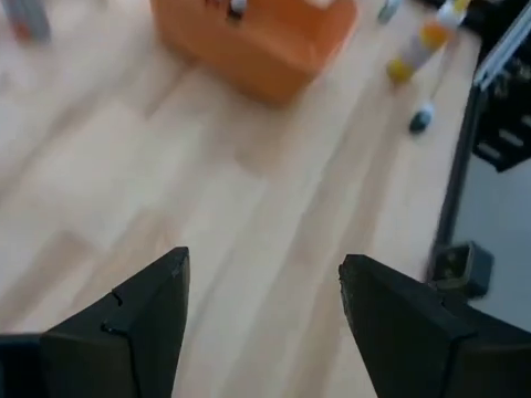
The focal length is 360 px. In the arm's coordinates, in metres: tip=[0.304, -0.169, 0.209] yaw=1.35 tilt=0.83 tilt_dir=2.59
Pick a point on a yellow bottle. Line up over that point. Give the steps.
Yellow bottle: at (438, 28)
Where the gripper would land: (165, 325)
Gap right in the image ≈ 0.262 m
Gap up in the image ≈ 0.315 m
Image right, in the arm's axes = (cos(yaw), sin(yaw)) = (cos(1.35), sin(1.35)) = (0.219, 0.976)
Image up, in the arm's axes = (-sin(yaw), cos(yaw)) = (-0.976, 0.219)
Move = gap right × image right + gap up × image up = 0.262 × (0.219, 0.976) + 0.315 × (-0.976, 0.219) = (-0.250, 0.325) m
Target = tip + move = (0.304, -0.169) + (-0.250, 0.325) = (0.054, 0.156) m
Distance to move = √((-0.250)² + 0.325²) = 0.410 m
Lined up before the move (within 0.02 m)? 0.410 ≥ 0.02, so no
